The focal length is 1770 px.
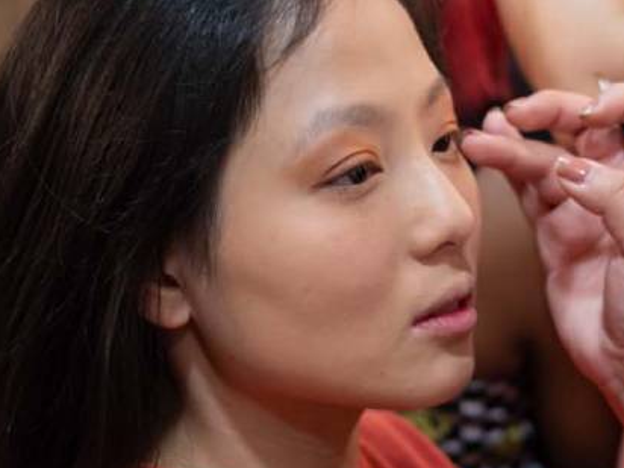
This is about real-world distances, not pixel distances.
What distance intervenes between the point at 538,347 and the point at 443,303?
455 millimetres

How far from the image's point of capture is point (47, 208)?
0.98 metres

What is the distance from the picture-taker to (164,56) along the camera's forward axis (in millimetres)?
966

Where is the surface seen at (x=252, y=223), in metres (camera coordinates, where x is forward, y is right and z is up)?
(0.97, -0.03, 0.01)

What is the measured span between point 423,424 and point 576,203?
0.35 meters

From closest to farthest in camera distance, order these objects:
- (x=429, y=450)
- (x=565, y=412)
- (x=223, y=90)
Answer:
(x=223, y=90) < (x=429, y=450) < (x=565, y=412)

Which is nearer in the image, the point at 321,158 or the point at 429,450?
the point at 321,158

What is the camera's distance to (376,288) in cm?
97

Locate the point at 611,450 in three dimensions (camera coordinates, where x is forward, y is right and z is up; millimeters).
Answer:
(1469, 249, -181)

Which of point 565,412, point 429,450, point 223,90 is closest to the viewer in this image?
point 223,90

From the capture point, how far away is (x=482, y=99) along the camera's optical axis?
141cm

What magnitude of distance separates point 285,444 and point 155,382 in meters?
0.08

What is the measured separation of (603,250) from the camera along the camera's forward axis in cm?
112

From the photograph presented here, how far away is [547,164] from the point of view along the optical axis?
3.60 ft

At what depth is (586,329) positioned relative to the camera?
1101 millimetres

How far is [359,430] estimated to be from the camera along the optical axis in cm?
117

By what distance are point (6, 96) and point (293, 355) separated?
0.22 meters

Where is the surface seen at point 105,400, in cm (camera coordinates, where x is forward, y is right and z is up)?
(99, -11, -9)

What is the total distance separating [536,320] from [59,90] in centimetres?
55

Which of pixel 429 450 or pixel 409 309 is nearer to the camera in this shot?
pixel 409 309

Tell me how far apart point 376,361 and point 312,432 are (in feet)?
0.25

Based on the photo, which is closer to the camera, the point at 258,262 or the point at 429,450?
the point at 258,262

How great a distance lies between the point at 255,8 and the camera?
976mm
